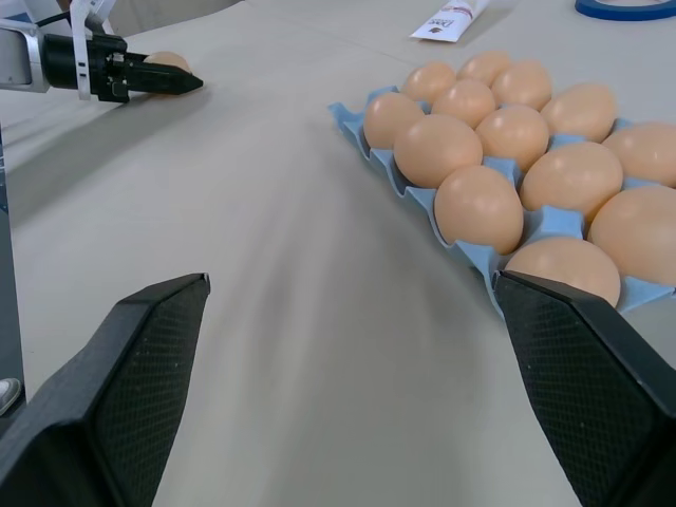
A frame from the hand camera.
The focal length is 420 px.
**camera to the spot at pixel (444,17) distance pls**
The spot at pixel (444,17) sits about 48.6 cm away.

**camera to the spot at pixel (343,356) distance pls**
The spot at pixel (343,356) sits about 18.9 cm away.

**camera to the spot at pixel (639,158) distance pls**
The spot at pixel (639,158) sits about 21.3 cm away.

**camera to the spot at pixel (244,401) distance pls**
The spot at pixel (244,401) sits about 17.9 cm away.

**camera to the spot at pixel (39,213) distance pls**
The spot at pixel (39,213) sits about 31.1 cm away.

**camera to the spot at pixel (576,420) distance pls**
The spot at pixel (576,420) sits about 7.0 cm away.

